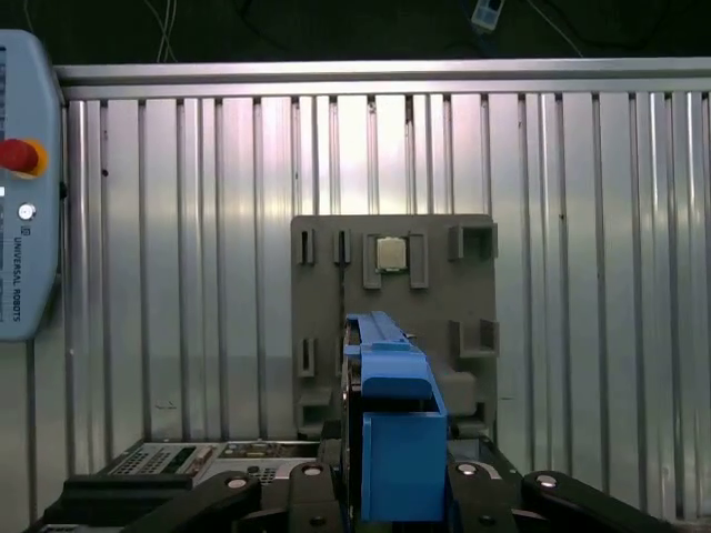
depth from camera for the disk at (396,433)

The camera sees the disk at (396,433) at a depth of 0.110 m.

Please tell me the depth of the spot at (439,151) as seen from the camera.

By my estimate, the spot at (439,151) is 0.461 m from the camera.

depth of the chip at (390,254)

The depth of the chip at (390,254) is 0.442 m.

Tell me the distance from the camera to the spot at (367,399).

Along the camera's viewing axis, the spot at (367,399) is 0.115 m out.

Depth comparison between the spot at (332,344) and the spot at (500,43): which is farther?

Between the spot at (332,344) and the spot at (500,43), the one lying at greater depth is the spot at (500,43).

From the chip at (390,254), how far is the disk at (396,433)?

The vector from the chip at (390,254) to the disk at (396,433) has a length of 0.338 m.

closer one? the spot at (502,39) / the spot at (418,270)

When the spot at (502,39) and the spot at (418,270) are compared by distance to the camera, the closer is the spot at (418,270).

